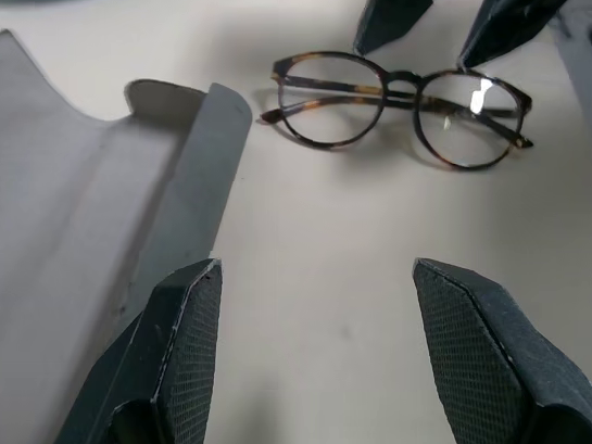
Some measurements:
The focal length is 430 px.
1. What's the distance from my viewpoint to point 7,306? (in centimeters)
14.7 cm
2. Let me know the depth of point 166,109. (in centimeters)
19.6 cm
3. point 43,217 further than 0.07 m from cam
yes
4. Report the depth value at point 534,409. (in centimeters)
5.8 cm
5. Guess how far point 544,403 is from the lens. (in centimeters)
5.7 cm
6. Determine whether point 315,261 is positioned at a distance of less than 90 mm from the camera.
no
